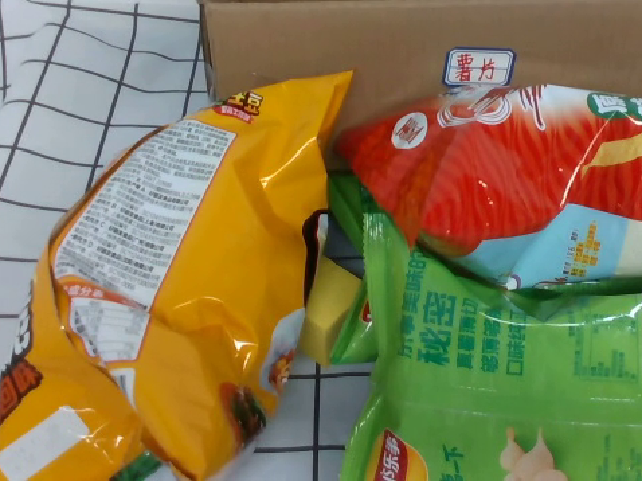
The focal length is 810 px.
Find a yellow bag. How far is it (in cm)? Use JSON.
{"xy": [160, 323], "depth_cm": 31.7}
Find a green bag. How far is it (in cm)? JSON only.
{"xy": [507, 386], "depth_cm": 33.3}
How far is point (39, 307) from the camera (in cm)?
32.9
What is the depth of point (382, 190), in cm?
36.0
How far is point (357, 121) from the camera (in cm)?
44.9
